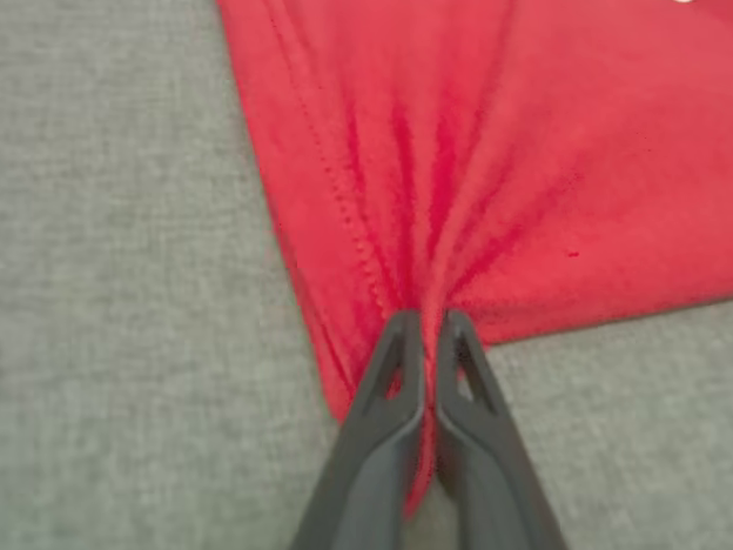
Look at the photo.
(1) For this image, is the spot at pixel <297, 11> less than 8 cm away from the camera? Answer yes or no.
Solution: no
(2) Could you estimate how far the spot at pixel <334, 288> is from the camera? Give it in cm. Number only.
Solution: 10.4
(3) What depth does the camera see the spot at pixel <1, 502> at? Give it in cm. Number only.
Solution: 8.1
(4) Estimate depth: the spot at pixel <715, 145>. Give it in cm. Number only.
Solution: 13.7
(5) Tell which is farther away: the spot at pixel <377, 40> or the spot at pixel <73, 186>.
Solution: spot at pixel <377, 40>
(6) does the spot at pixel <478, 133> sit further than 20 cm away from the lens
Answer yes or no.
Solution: no
